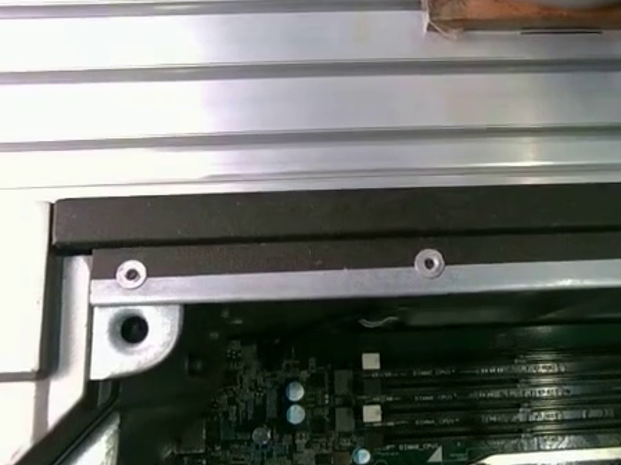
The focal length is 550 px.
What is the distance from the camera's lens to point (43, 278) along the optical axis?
3.64 inches

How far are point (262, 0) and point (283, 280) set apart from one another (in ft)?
0.843

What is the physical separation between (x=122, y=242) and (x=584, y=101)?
27.2 centimetres

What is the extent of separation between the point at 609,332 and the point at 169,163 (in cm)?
22.5

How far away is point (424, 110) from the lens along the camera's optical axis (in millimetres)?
289

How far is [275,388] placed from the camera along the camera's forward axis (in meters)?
0.231

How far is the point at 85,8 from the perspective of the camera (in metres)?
0.311

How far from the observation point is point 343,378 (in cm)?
22.5

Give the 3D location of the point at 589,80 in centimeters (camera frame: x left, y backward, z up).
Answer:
(-15.1, -29.0, 8.2)

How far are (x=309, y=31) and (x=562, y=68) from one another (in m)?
0.138

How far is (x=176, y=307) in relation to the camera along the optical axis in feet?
0.306

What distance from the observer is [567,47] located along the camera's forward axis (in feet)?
0.965

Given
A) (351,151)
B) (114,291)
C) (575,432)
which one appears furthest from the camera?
(351,151)

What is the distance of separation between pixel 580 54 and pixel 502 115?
0.057 m

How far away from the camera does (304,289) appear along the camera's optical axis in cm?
9.2

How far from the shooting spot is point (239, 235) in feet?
0.307

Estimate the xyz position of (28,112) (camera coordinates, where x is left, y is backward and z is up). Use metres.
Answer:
(0.143, -0.295, 0.061)

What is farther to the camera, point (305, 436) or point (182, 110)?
point (182, 110)

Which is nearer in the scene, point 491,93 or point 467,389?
point 467,389

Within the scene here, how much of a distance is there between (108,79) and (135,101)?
0.019m

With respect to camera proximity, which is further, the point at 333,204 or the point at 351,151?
the point at 351,151

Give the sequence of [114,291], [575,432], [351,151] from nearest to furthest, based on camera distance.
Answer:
[114,291]
[575,432]
[351,151]

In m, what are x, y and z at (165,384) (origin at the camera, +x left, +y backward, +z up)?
(0.034, -0.129, -0.036)
